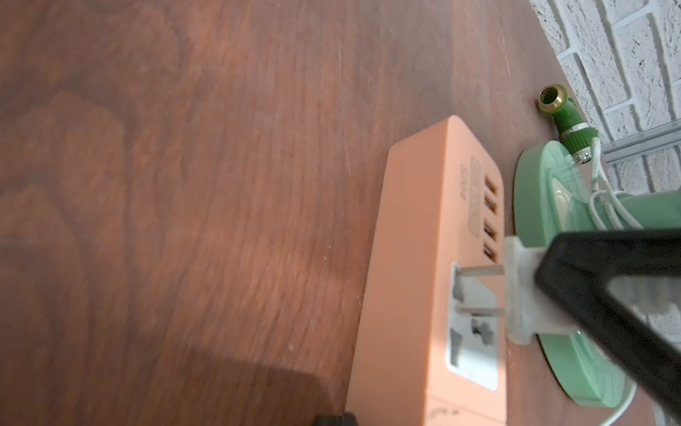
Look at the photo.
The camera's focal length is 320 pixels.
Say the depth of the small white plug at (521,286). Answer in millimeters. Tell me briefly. 97 mm or so.
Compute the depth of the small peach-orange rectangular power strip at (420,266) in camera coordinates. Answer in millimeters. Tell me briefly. Looks like 102 mm.
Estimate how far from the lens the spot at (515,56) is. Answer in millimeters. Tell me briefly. It's about 332 mm away.
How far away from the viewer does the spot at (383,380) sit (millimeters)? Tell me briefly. Close to 91 mm.
